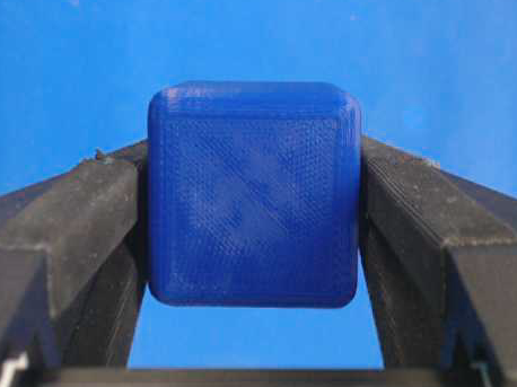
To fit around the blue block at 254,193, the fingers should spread 0.038 m.
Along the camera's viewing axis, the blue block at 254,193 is 0.130 m out.
